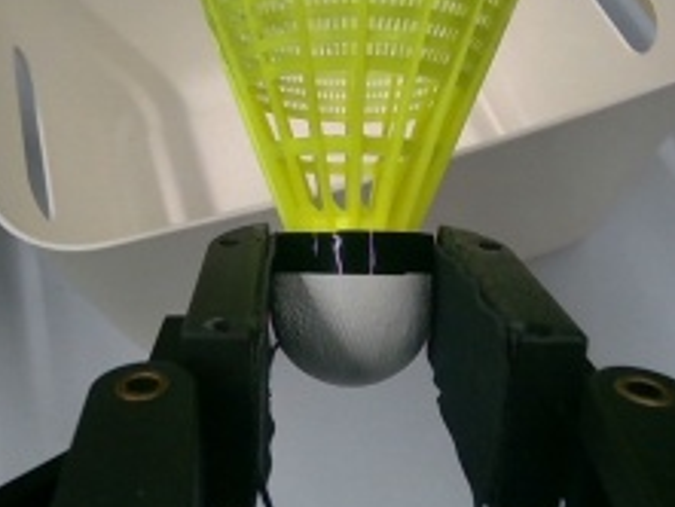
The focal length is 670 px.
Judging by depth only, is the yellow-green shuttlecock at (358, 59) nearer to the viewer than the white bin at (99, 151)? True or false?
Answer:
True.
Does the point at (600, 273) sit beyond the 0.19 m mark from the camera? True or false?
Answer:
True.
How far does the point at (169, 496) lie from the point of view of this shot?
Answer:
0.053 m.
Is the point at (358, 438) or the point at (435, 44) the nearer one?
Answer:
The point at (435, 44).
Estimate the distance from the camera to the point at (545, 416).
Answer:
0.075 m.
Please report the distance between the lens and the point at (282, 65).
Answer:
0.089 m.
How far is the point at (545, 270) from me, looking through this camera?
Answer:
0.345 m.
